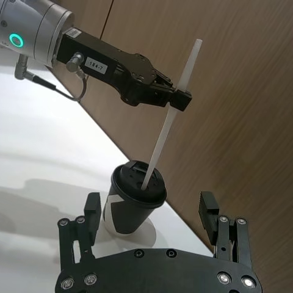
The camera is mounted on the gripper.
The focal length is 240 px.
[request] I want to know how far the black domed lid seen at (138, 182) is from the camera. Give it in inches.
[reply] The camera is 13.9 inches from the black domed lid seen at (138, 182).
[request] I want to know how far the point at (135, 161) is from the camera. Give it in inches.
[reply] The camera is 15.2 inches from the point at (135, 161).
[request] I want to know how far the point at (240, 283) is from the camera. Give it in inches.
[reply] The camera is 4.1 inches from the point at (240, 283).
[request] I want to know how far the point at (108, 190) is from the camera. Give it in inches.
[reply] The camera is 18.4 inches from the point at (108, 190).
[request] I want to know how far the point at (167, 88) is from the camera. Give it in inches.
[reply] The camera is 9.7 inches from the point at (167, 88).
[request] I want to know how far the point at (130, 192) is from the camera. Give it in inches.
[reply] The camera is 13.3 inches from the point at (130, 192).
